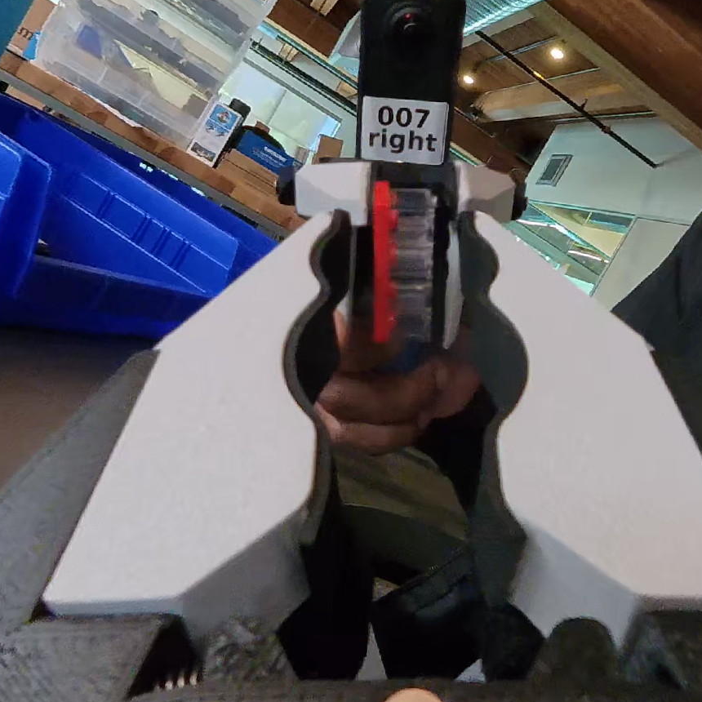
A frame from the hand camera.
Is the spot at pixel 122,128 nearer than 30 inches to the camera or not? Return a boolean.
False

From this vantage point, how far off is the spot at pixel 220,274 in inches?
22.8

What's the z-distance of the spot at pixel 160,416 from the camera in inches?
3.4

Quick one: depth of the spot at pixel 286,181 in inches?
8.8

How far does the spot at pixel 184,509 lie from the point of view of this shot in inches?
3.0

Of the two, the spot at pixel 286,322 and the spot at pixel 8,197, which one is farther back?
spot at pixel 8,197

